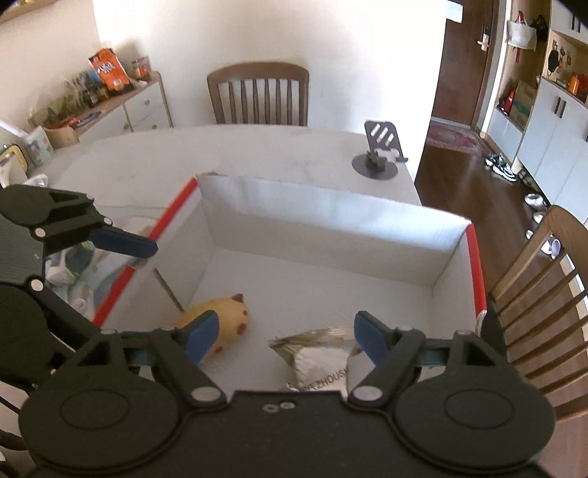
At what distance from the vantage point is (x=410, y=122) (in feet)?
3.510

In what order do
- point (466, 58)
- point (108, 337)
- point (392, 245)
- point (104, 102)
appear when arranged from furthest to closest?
point (466, 58), point (104, 102), point (392, 245), point (108, 337)

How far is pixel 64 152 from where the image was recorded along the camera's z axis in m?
0.655

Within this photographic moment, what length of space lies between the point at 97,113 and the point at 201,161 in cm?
75.2

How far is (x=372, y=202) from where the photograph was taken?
23.2cm

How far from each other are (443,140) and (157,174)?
2430 millimetres

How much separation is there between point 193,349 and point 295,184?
0.179m

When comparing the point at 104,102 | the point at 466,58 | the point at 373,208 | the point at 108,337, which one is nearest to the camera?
the point at 108,337

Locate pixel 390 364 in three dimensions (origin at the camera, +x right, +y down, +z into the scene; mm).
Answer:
(29, 31, 68)

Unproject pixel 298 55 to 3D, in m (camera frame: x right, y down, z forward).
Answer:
(0.049, -0.821, 0.936)

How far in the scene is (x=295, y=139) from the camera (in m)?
0.520

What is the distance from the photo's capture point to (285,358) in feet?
0.713

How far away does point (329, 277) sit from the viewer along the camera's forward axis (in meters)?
0.308

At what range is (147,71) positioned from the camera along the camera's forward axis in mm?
994

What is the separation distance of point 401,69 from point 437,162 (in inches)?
45.14

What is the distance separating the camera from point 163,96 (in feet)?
3.674

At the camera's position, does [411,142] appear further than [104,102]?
Yes

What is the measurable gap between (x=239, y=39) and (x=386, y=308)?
3.900 feet

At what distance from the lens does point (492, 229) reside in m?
1.361

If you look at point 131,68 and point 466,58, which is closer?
point 131,68

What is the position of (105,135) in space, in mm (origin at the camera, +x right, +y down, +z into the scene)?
(-700, -447, 818)

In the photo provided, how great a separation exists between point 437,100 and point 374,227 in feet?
9.279

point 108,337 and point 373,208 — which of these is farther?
point 373,208
